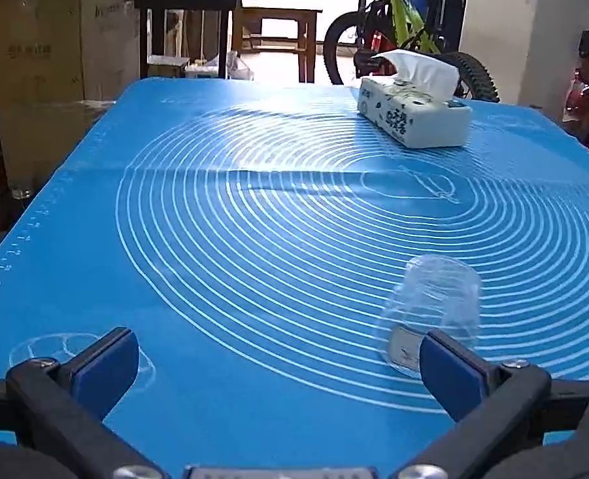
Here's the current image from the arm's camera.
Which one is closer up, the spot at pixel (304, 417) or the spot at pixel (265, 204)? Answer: the spot at pixel (304, 417)
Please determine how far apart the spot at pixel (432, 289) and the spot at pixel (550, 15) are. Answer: about 150.0 centimetres
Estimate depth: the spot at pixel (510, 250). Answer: about 37.8 centimetres
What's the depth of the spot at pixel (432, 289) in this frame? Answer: about 25.5 centimetres
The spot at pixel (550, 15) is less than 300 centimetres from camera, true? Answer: yes
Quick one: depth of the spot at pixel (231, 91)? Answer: about 68.1 centimetres
